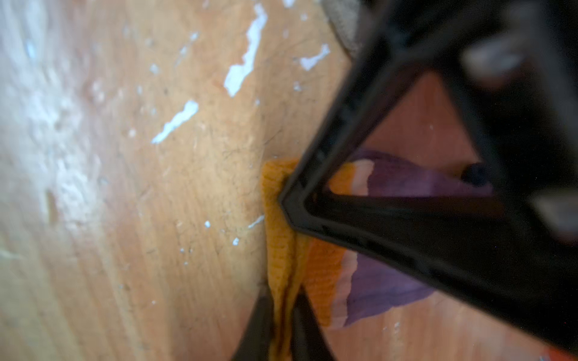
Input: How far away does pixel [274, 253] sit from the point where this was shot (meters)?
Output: 0.09
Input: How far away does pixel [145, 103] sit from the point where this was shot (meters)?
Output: 0.07
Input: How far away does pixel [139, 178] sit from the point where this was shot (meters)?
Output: 0.07
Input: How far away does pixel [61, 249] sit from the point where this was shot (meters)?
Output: 0.07
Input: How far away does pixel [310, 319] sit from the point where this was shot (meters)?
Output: 0.07
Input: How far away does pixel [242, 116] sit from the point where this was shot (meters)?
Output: 0.08
